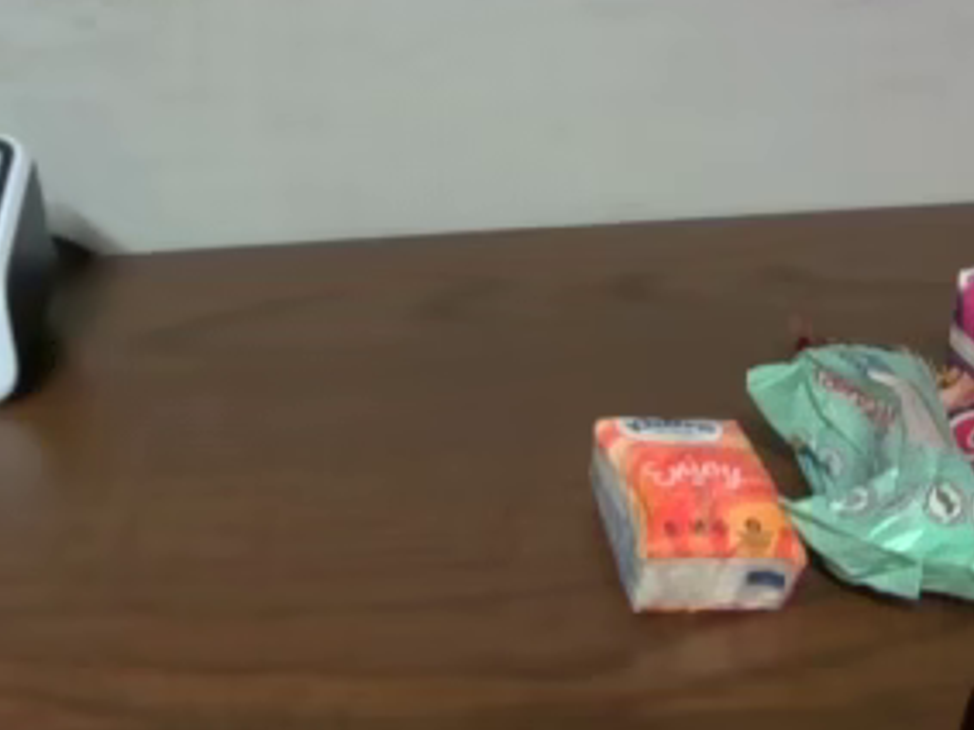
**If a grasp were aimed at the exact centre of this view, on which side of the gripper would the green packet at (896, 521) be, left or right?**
Right.

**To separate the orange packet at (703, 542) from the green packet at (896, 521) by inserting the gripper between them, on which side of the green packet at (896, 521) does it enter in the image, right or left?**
Left.

